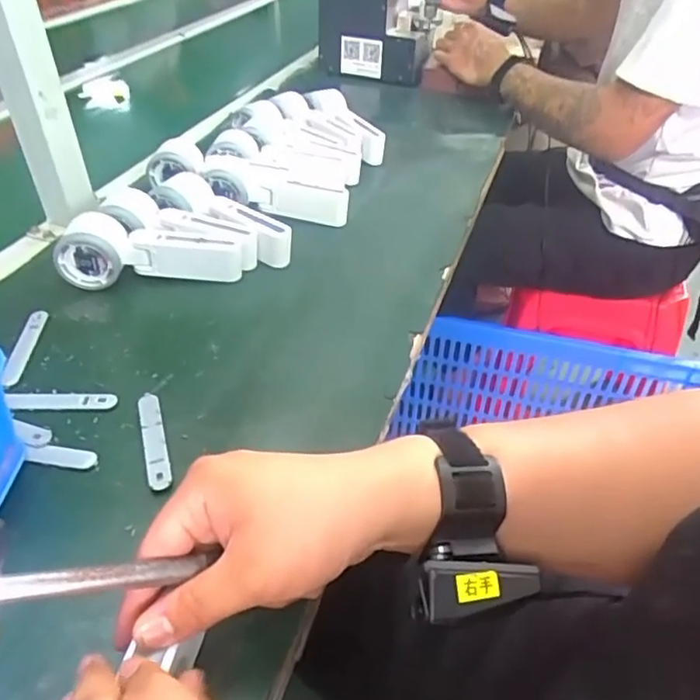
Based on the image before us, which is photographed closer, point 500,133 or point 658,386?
point 500,133

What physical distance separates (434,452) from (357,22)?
0.916 m

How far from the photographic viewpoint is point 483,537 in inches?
12.49

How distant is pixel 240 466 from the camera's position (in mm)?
309

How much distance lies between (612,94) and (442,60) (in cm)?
32.1

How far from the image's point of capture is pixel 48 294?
0.557m

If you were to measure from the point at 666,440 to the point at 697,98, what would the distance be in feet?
2.162

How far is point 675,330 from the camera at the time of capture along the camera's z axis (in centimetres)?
107.6

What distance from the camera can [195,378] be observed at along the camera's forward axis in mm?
490

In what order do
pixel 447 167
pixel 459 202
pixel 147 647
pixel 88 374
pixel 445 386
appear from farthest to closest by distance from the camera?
1. pixel 445 386
2. pixel 447 167
3. pixel 459 202
4. pixel 88 374
5. pixel 147 647

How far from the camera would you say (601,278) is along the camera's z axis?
1.026 m

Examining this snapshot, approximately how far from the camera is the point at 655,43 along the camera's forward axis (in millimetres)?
767

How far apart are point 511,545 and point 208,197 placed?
46.1 cm

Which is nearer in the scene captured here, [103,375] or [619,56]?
[103,375]

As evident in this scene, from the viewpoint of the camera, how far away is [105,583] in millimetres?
274

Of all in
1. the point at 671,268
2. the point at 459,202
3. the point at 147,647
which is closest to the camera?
the point at 147,647

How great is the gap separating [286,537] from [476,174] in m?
0.635

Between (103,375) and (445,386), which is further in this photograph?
(445,386)

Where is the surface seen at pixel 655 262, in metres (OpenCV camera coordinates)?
(0.508, -0.145, 1.005)

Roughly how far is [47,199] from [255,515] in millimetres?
518

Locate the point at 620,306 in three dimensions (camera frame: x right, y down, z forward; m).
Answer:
(0.479, -0.076, 1.070)

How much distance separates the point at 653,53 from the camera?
0.776 metres

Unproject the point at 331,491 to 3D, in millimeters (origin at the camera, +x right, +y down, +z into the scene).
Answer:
(-9, 69, 296)
